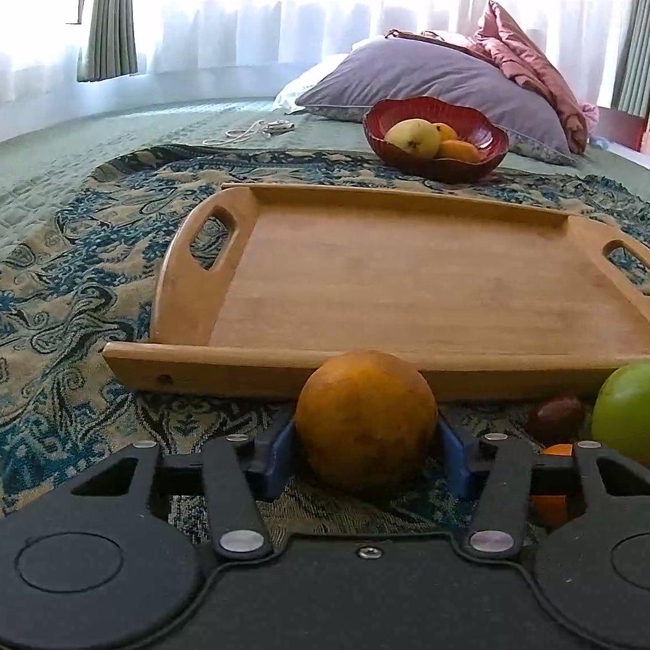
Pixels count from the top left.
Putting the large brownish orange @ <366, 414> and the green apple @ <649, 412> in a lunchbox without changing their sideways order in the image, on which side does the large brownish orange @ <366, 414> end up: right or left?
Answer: Left.
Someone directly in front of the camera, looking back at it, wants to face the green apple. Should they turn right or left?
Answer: Left.
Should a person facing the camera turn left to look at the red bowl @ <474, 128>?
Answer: Yes.
